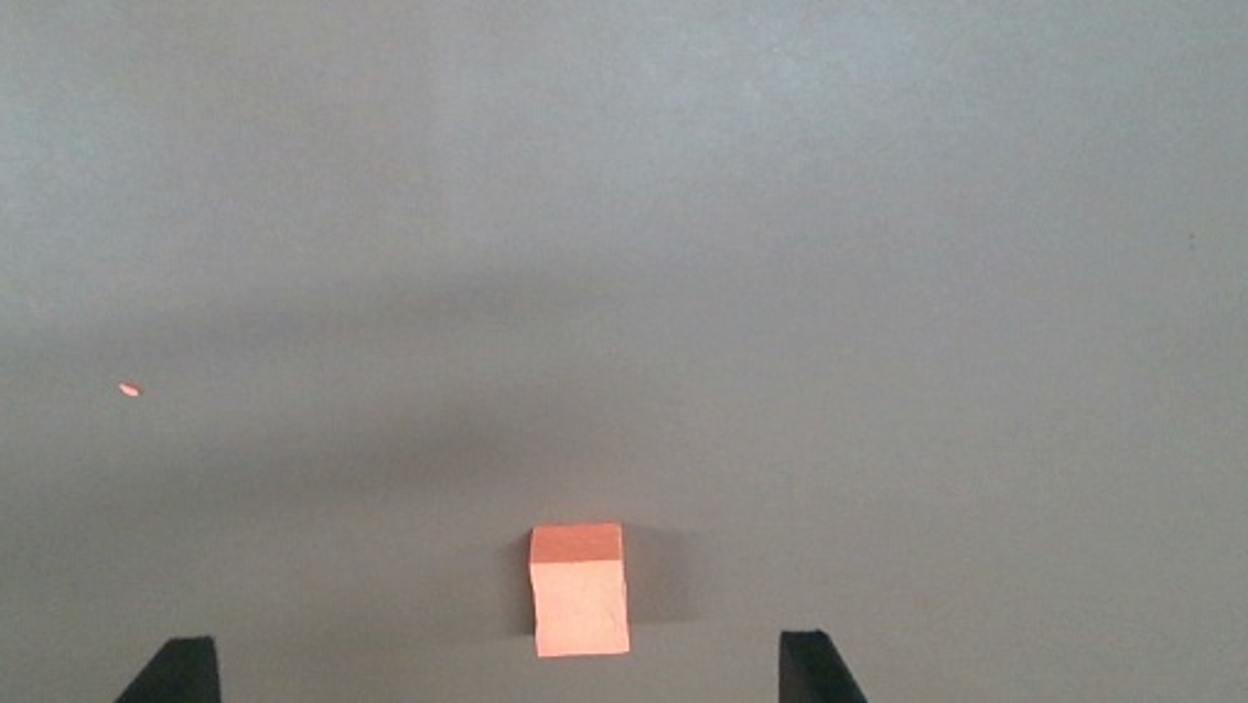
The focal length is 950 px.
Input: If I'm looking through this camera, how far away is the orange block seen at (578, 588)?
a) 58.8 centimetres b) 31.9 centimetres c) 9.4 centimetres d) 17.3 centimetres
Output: a
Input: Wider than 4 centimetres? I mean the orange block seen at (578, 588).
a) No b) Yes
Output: b
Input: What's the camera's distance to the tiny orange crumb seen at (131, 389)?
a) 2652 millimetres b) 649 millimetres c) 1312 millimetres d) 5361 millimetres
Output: b
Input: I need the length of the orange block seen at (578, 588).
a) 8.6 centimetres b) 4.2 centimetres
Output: a
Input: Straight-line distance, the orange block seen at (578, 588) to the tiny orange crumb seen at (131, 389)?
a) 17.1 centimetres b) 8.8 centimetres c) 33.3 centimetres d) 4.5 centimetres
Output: c
